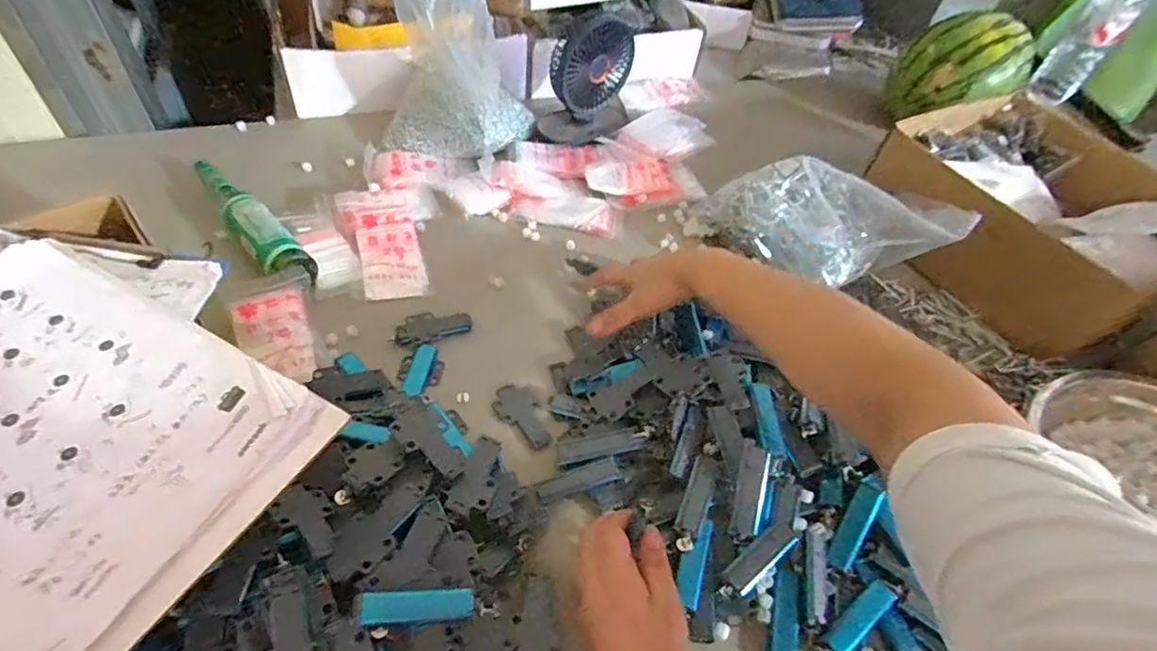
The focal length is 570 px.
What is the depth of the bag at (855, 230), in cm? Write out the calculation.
Edges: (696, 230), (980, 219)
True span: about 33.0 cm
Apparent span = sqrt((980 - 696)^2 + (230 - 219)^2) = 284 px
Depth = focal length * true span / apparent span = 570 * 33.0 / 284 = 66.2 cm
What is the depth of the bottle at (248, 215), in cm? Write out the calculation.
Edges: (208, 161), (310, 282)
True span: about 18.0 cm
Apparent span = sqrt((310 - 208)^2 + (282 - 161)^2) = 158 px
Depth = focal length * true span / apparent span = 570 * 18.0 / 158 = 64.9 cm
